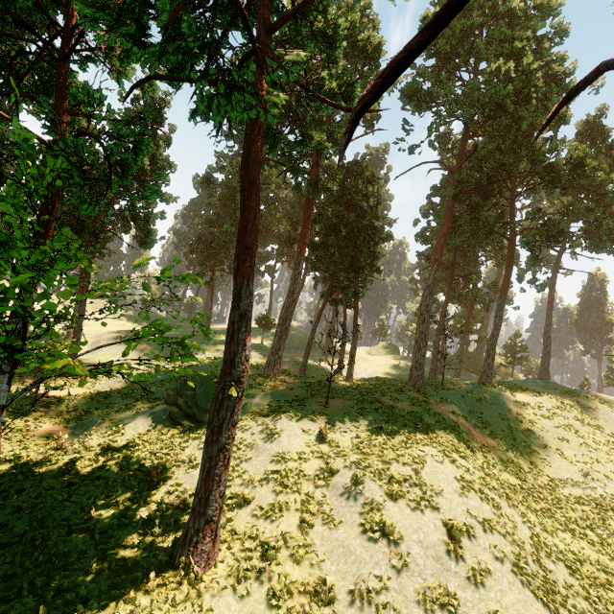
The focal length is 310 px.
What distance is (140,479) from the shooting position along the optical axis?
13016mm

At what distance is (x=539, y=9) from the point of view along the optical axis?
81.9ft

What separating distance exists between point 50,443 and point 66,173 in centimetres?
1458

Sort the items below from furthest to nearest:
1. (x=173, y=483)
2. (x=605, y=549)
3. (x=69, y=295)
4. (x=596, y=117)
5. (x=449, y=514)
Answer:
1. (x=596, y=117)
2. (x=605, y=549)
3. (x=173, y=483)
4. (x=449, y=514)
5. (x=69, y=295)

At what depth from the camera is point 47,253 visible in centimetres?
1049

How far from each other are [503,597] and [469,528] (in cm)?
192

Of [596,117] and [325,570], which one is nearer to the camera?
[325,570]

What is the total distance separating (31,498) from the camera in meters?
11.4

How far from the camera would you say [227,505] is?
1176cm

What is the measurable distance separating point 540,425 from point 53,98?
123 ft

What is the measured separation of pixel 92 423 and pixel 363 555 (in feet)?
58.9

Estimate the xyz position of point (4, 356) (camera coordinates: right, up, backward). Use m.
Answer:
(-7.80, -1.27, -7.91)

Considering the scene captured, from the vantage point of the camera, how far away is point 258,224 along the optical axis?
10141mm

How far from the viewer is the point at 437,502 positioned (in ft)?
39.8

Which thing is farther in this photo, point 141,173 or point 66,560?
point 141,173

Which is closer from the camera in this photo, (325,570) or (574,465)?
(325,570)

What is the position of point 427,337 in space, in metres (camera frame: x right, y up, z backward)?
(10.37, -2.60, -26.44)

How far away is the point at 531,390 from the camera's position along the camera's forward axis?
2838 centimetres

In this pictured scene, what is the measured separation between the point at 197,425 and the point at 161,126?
108 feet

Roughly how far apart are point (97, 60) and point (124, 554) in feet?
78.1

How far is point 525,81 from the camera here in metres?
22.2

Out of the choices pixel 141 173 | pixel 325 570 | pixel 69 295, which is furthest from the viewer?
pixel 141 173

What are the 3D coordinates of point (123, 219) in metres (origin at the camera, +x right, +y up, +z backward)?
(-17.90, 8.55, -29.91)
